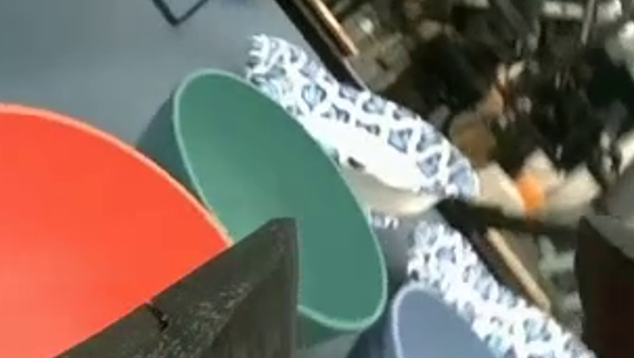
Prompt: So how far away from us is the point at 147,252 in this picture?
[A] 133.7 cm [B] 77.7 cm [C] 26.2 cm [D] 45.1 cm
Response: C

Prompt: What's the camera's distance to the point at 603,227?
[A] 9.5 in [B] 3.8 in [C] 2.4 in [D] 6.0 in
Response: B

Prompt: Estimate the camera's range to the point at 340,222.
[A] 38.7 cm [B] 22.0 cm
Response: A

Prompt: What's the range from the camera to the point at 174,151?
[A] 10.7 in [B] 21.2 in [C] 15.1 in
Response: A

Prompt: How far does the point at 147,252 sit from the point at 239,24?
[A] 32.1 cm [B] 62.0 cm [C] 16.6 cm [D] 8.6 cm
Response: A

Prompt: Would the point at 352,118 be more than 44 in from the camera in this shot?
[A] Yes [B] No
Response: B

